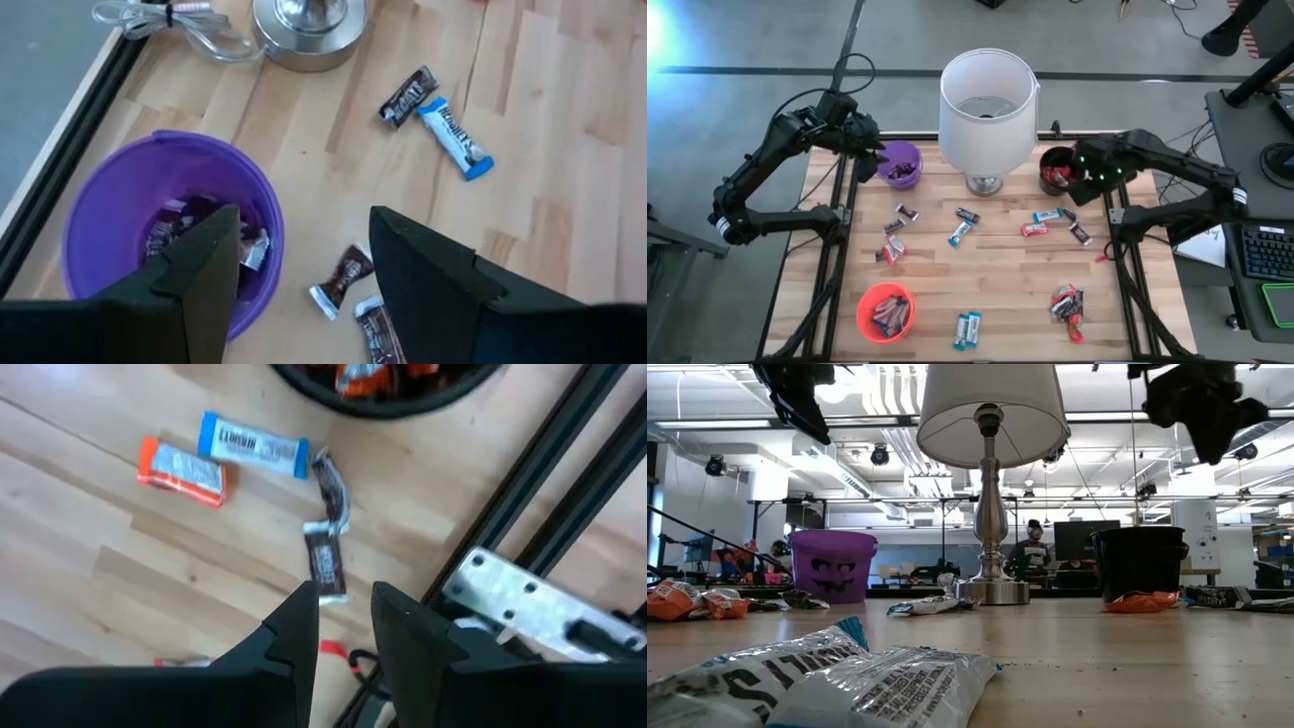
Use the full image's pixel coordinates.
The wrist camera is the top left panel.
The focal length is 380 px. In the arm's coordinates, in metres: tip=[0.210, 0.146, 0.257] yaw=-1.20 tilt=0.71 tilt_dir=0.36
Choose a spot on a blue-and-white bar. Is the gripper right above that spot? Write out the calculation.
Blue-and-white bar: at (455, 136)
Going straight down, the gripper lands at: (283, 274)
Offset right in the image ≈ 0.180 m
Offset up in the image ≈ 0.134 m
Image right, in the arm's axes = (cos(yaw), sin(yaw)) = (cos(-1.20), sin(-1.20)) = (0.362, -0.932)
Image up, in the arm's axes = (-sin(yaw), cos(yaw)) = (0.932, 0.362)
Move = offset right · image right + offset up · image up = 0.180 · (0.362, -0.932) + 0.134 · (0.932, 0.362) = (0.190, -0.119) m
Target = tip + move = (0.210, 0.146) + (0.190, -0.119) = (0.400, 0.027) m
Distance to move = √(0.190² + (-0.119)²) = 0.224 m
Lined up (within 0.02 m)? 0.224 ≥ 0.02, so no
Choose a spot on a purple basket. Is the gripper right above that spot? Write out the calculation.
Purple basket: at (115, 204)
Going straight down, the gripper lands at: (283, 274)
Offset right in the image ≈ -0.132 m
Offset up in the image ≈ 0.048 m
Image right, in the arm's axes = (cos(yaw), sin(yaw)) = (cos(-1.20), sin(-1.20)) = (0.362, -0.932)
Image up, in the arm's axes = (-sin(yaw), cos(yaw)) = (0.932, 0.362)
Move = offset right · image right + offset up · image up = -0.132 · (0.362, -0.932) + 0.048 · (0.932, 0.362) = (-0.003, 0.140) m
Target = tip + move = (0.210, 0.146) + (-0.003, 0.140) = (0.207, 0.286) m
Distance to move = √((-0.003)² + 0.140²) = 0.140 m
Lined up (within 0.02 m)? 0.140 ≥ 0.02, so no
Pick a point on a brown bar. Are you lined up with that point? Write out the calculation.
Brown bar: at (408, 96)
Going straight down, the gripper lands at: (283, 274)
Offset right in the image ≈ 0.136 m
Offset up in the image ≈ 0.180 m
Image right, in the arm's axes = (cos(yaw), sin(yaw)) = (cos(-1.20), sin(-1.20)) = (0.362, -0.932)
Image up, in the arm's axes = (-sin(yaw), cos(yaw)) = (0.932, 0.362)
Move = offset right · image right + offset up · image up = 0.136 · (0.362, -0.932) + 0.180 · (0.932, 0.362) = (0.217, -0.062) m
Target = tip + move = (0.210, 0.146) + (0.217, -0.062) = (0.427, 0.084) m
Distance to move = √(0.217² + (-0.062)²) = 0.226 m
Lined up (within 0.02 m)? 0.226 ≥ 0.02, so no
